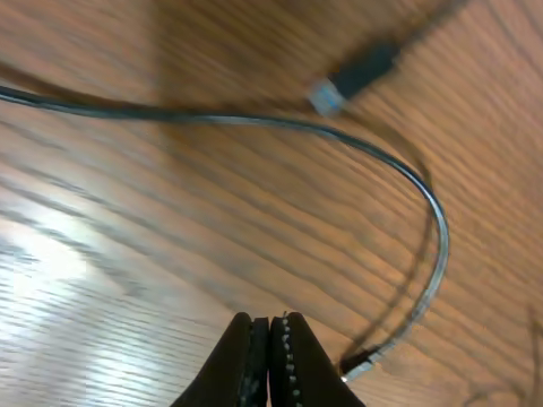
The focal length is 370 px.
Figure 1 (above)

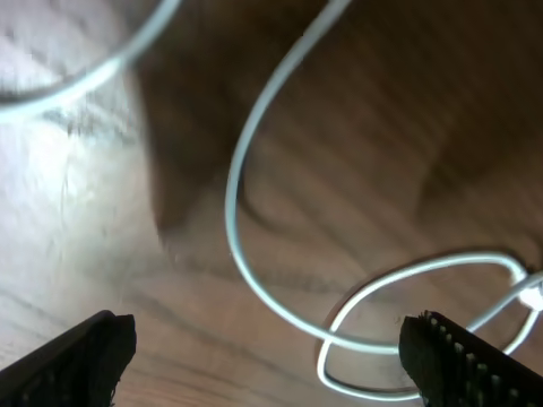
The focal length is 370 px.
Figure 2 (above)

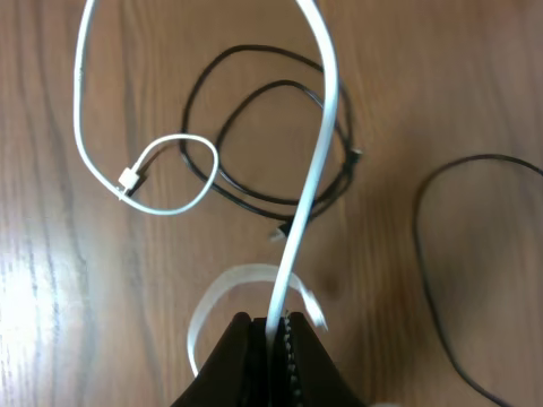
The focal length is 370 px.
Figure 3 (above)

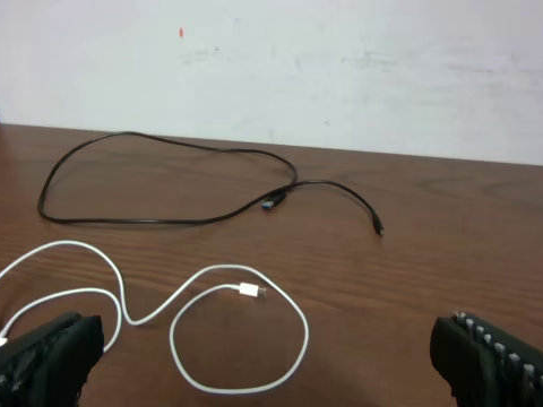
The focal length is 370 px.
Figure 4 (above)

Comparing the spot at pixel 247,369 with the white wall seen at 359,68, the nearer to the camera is the spot at pixel 247,369.
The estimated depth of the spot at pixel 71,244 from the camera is 14.8 inches.
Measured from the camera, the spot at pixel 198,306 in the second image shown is 5.2 inches away.
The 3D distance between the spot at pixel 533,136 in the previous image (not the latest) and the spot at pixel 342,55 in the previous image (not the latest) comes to 10.1 inches.
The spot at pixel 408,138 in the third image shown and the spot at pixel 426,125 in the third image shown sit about 1.1 inches from each other.
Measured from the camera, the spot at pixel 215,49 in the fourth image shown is 21.7 inches away.
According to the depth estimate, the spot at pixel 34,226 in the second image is 4.1 inches from the camera.
